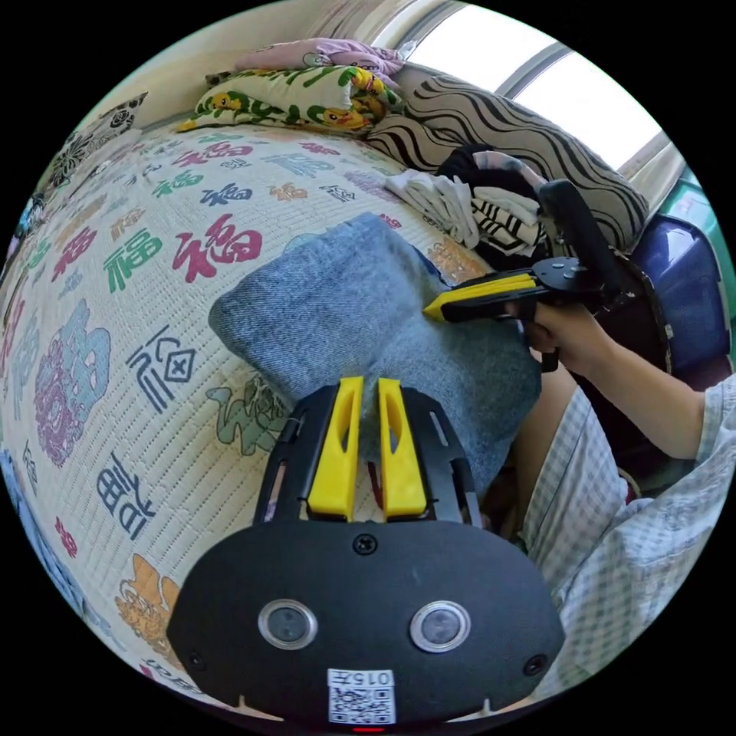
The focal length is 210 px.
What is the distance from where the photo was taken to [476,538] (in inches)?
1.79

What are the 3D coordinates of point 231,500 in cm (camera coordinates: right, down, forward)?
(-13.2, 11.7, 15.5)

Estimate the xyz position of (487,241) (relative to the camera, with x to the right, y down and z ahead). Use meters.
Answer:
(0.326, -0.381, 0.487)

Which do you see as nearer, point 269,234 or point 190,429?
point 190,429

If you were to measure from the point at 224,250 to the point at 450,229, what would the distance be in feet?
1.807

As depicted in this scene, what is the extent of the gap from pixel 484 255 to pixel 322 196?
472 mm

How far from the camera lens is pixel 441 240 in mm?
450

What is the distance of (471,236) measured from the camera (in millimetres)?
480

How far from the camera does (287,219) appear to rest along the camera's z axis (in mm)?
284

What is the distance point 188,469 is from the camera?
5.76 inches

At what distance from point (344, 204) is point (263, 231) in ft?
0.645

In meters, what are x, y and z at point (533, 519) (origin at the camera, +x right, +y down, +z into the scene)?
(0.304, 0.270, 0.278)

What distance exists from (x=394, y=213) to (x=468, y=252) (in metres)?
0.226

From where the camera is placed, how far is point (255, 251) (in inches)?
9.50

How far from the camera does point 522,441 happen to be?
14.29 inches

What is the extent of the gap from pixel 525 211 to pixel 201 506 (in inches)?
32.62

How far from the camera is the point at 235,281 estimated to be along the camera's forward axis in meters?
0.219

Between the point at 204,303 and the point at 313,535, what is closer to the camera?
the point at 313,535

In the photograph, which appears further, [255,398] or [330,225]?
[330,225]

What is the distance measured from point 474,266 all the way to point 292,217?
43.8 cm

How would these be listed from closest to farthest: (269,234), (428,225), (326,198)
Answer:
(269,234) < (326,198) < (428,225)

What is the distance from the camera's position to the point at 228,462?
165mm

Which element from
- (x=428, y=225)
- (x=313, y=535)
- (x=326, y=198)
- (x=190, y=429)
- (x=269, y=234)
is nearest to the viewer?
(x=313, y=535)
